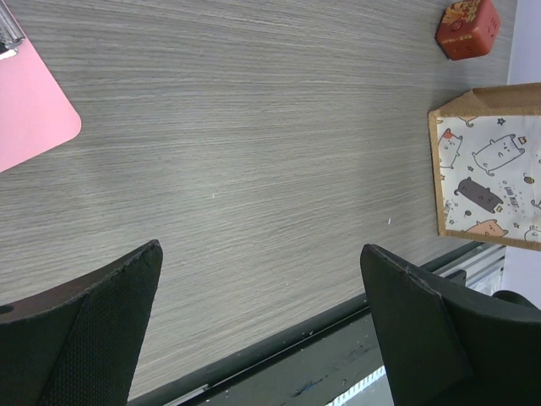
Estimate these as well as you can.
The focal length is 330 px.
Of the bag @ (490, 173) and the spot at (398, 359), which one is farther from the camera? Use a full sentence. Of the two, the spot at (398, 359) and the bag @ (490, 173), the farther is the bag @ (490, 173).
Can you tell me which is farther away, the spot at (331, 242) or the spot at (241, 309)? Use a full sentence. Out of the spot at (331, 242) and the spot at (241, 309), the one further from the camera is the spot at (331, 242).
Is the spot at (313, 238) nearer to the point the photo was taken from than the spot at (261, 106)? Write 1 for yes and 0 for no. 0
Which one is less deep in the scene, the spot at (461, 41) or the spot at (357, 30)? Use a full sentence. Checking the spot at (461, 41) against the spot at (357, 30), the one with less depth is the spot at (357, 30).
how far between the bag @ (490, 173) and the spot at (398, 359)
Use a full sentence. Between the bag @ (490, 173) and the spot at (398, 359), the distance is 18.1 in.
